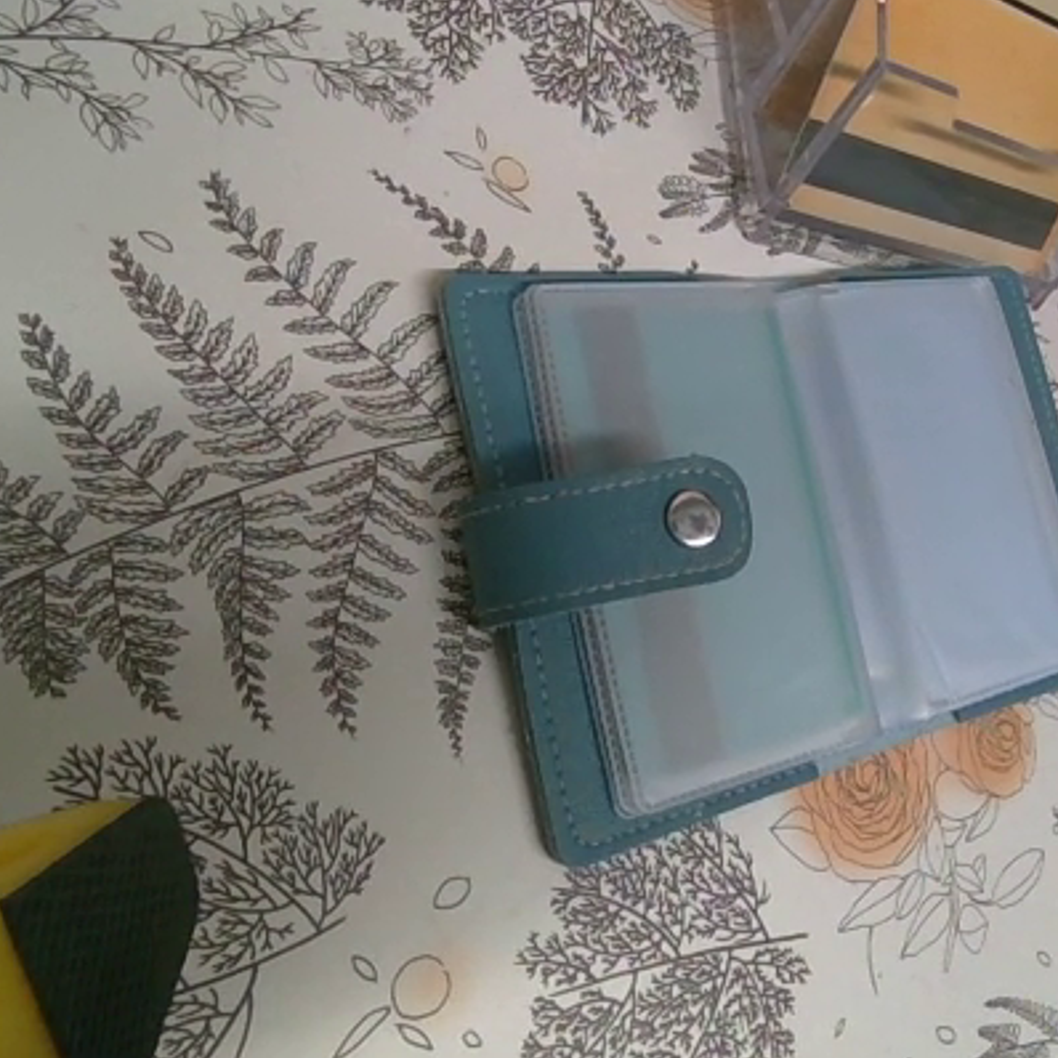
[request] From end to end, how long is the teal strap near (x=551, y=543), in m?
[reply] I'd say 0.05 metres.
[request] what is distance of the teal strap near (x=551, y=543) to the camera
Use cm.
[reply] The depth is 17 centimetres.
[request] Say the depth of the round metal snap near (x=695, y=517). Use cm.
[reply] Estimated at 17 centimetres.
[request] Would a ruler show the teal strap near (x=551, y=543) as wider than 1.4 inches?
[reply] nope
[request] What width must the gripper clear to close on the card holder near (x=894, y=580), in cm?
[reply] Best guess: 10 centimetres.
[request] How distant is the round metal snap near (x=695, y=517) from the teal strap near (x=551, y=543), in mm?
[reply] Close to 24 millimetres.
